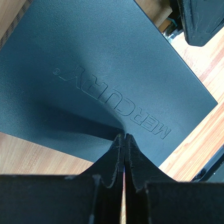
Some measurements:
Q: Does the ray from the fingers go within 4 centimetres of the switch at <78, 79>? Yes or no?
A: no
